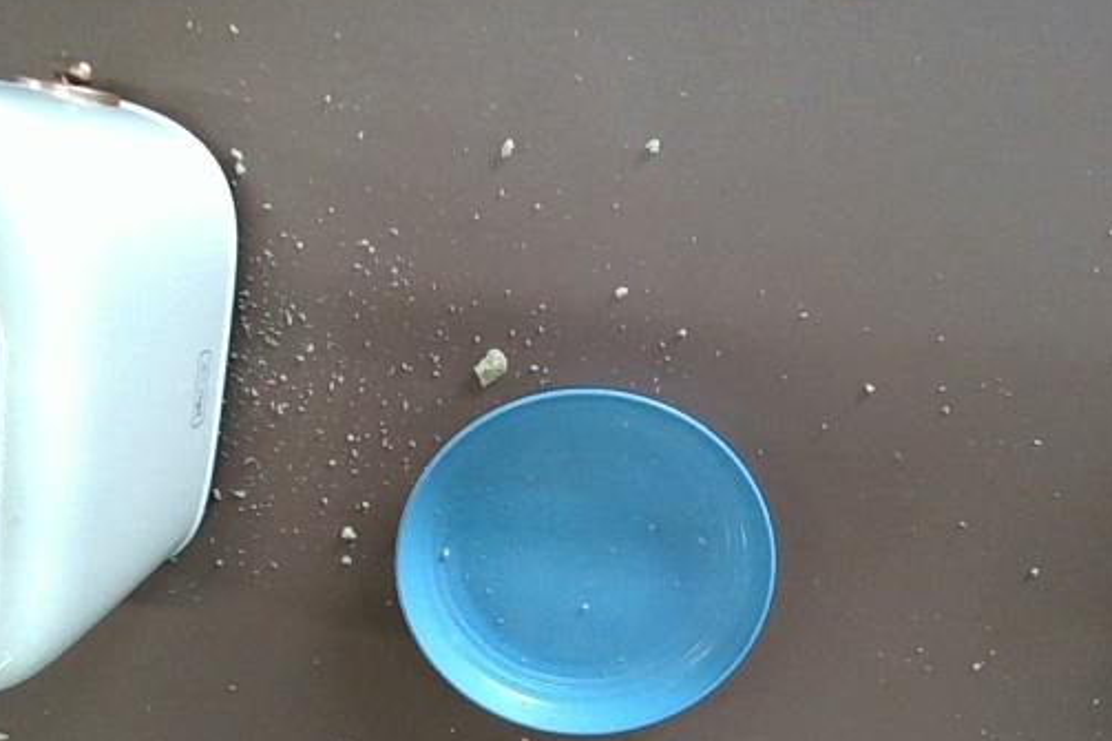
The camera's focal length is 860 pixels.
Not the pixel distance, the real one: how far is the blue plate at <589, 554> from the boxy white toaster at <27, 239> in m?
0.296 meters
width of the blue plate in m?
0.196 meters
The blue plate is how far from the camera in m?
0.461 meters
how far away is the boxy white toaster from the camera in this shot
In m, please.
0.266 meters
